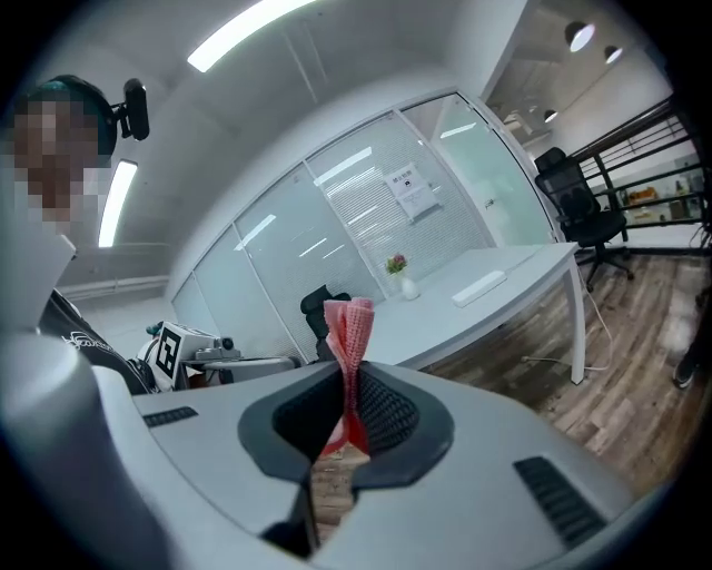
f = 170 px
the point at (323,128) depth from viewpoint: 4.9 ft
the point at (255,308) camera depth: 6.0 ft
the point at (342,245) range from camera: 5.2 ft
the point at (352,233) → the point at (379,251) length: 1.0 ft
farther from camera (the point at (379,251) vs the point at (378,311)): the point at (379,251)
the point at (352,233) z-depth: 5.1 ft
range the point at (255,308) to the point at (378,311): 4.8 ft
